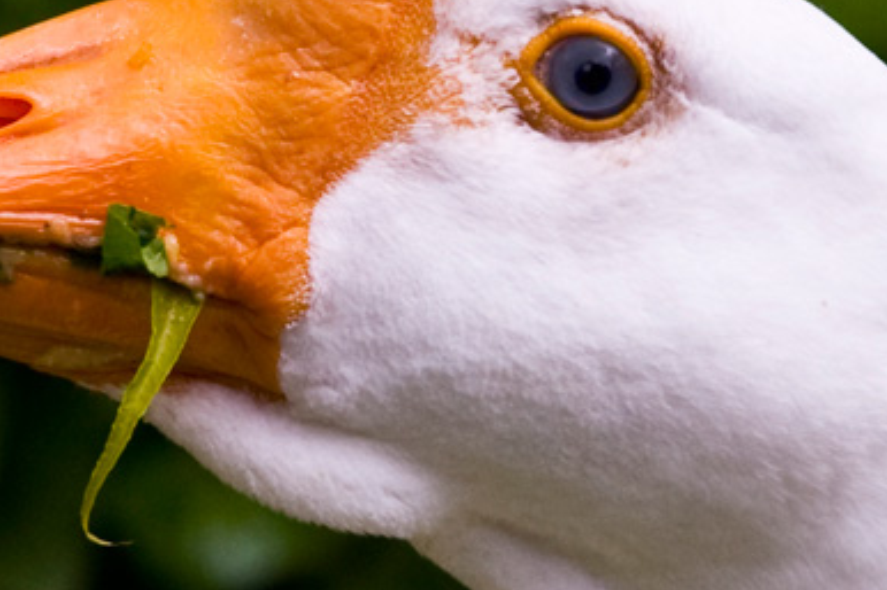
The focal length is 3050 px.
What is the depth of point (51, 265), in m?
0.35
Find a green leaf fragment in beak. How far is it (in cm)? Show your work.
Location: (143, 382)
Opposite edges: (86, 536), (162, 226)
Apparent span = √((162 - 86)² + (536 - 226)²) = 319 px
Actual span ≈ 3.7 cm
Distance from the camera = focal length × actual span / apparent span = 3050 × 3.7 / 319 = 35.4 cm
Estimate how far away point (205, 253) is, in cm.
35.4
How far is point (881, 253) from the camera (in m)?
0.35
